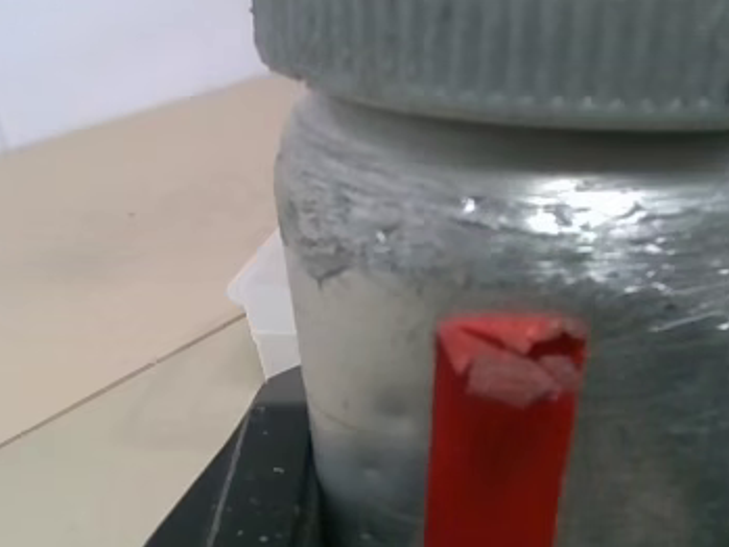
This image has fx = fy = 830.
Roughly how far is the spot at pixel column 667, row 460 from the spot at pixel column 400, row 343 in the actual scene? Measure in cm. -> about 2.1 centimetres
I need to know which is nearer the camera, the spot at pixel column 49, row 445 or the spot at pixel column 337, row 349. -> the spot at pixel column 337, row 349
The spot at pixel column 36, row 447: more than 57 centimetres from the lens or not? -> nope
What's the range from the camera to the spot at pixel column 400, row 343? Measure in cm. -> about 6.0 centimetres
